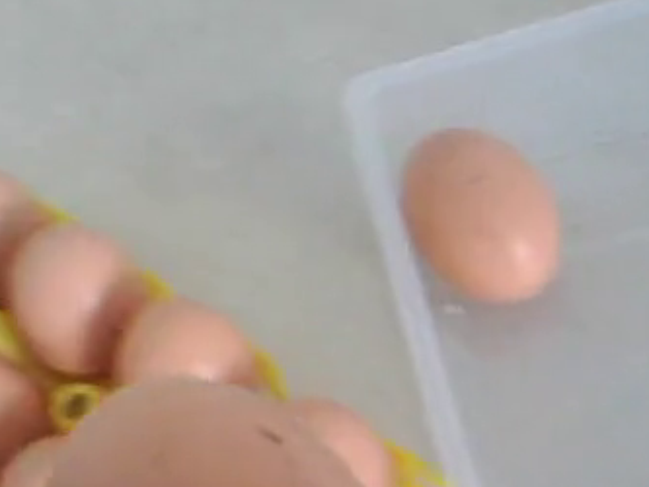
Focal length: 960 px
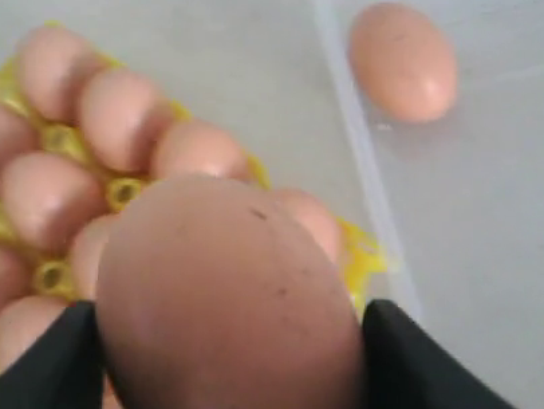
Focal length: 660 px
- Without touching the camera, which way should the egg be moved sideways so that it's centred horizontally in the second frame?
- Left
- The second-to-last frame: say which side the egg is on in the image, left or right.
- Right
